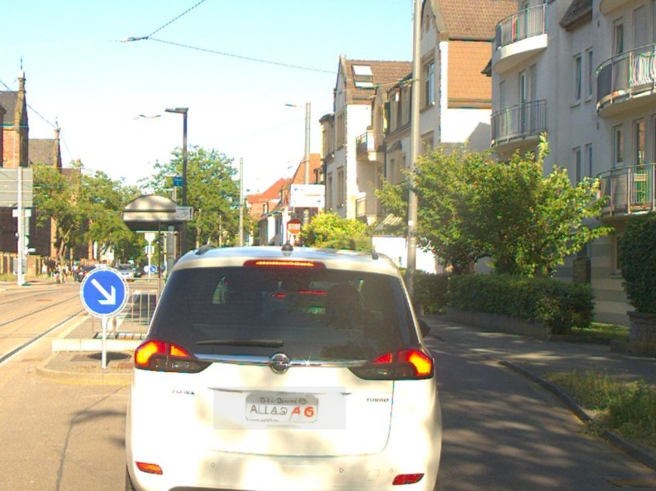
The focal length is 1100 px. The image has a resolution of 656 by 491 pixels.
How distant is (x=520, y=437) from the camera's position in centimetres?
1082

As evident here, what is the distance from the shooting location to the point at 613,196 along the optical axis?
2888 centimetres

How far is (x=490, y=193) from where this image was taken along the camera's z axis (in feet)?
97.4

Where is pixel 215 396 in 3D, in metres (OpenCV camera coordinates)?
(-0.59, 0.76, 5.81)

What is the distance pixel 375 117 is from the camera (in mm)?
67059

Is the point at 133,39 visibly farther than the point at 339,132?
No

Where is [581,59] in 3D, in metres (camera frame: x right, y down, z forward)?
(7.82, -5.53, 35.22)

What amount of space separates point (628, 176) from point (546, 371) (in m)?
13.0

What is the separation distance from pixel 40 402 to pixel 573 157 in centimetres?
2602

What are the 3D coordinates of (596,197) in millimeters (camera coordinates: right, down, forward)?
(7618, -1296, 32241)

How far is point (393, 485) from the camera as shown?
578cm

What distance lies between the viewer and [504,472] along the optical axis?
877 cm

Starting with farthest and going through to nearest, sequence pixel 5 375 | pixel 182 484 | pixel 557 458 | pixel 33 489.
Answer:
pixel 5 375
pixel 557 458
pixel 33 489
pixel 182 484

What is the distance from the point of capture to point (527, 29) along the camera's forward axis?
41190mm

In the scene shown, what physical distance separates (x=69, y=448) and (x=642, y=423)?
5.39m

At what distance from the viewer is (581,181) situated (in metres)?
30.0

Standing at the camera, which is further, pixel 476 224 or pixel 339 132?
pixel 339 132

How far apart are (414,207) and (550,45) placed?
21.6 feet

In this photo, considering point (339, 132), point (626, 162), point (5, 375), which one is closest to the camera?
point (5, 375)

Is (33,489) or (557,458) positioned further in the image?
(557,458)

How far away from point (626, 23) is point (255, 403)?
2662cm

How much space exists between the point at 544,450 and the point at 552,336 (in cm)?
1390

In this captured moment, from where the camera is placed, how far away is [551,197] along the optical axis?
29.7 metres
